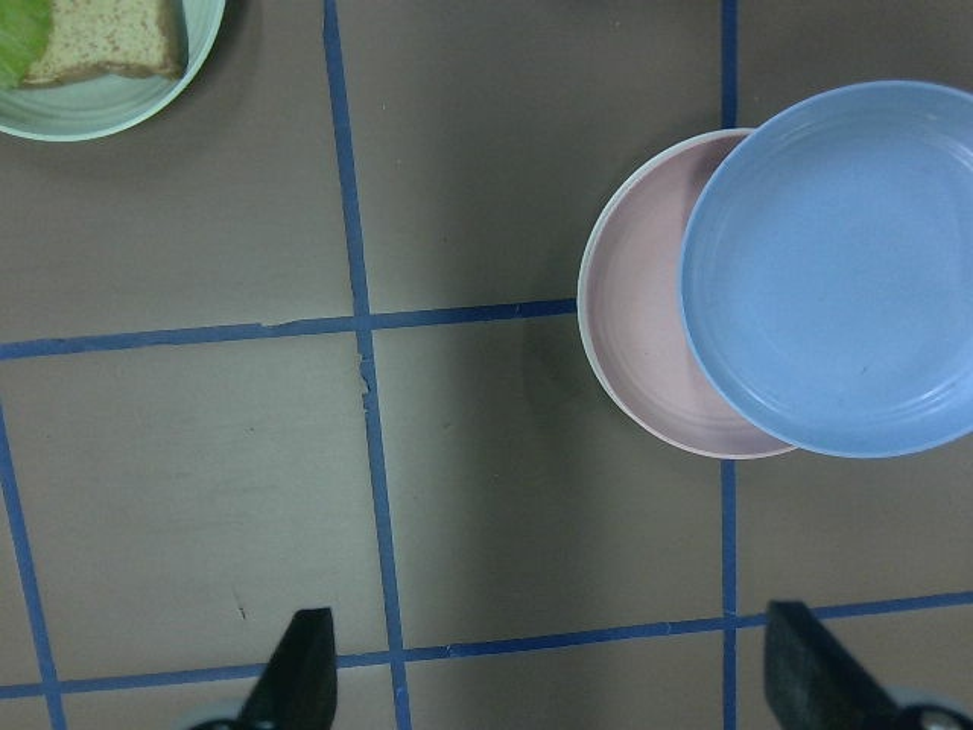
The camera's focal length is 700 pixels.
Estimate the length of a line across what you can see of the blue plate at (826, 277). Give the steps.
Actual size ~ 20.9 cm
Edges: (826, 93), (826, 452)
Size in the image = 452 - 93 = 359 px
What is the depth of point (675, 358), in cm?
46.8
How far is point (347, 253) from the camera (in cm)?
44.9
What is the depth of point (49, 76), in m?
0.401
